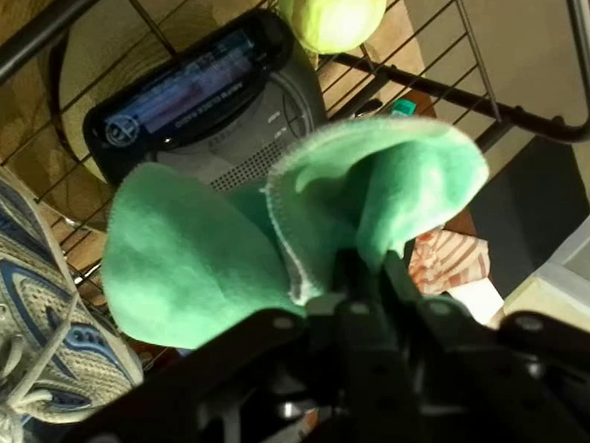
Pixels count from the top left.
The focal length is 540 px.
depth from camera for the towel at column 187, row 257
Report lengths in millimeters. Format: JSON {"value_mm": 169}
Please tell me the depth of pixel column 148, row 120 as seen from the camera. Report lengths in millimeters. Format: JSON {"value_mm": 305}
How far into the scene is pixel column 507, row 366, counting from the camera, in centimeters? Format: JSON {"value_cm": 10.0}
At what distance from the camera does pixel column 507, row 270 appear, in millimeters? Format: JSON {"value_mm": 2722}
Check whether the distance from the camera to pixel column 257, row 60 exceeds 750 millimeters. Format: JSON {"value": false}
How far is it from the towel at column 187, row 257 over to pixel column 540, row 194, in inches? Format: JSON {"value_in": 104.8}
